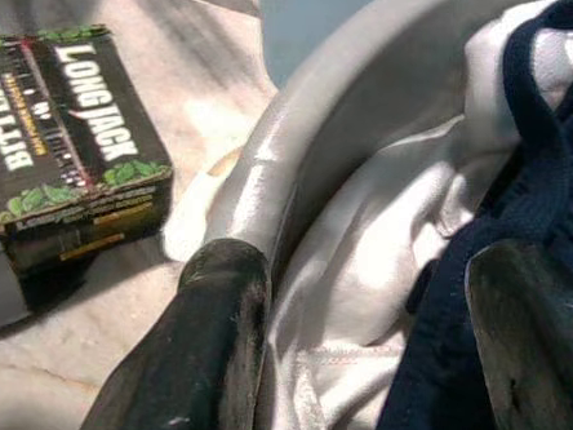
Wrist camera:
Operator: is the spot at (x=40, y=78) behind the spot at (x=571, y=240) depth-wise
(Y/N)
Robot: Y
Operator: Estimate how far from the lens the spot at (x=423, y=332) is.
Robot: It's about 14.0 cm away.
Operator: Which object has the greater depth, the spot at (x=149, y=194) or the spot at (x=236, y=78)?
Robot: The spot at (x=236, y=78) is further away.
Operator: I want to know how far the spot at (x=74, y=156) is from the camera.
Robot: That's 61.4 cm.
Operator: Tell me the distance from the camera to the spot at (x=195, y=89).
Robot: Roughly 86.1 cm from the viewpoint.
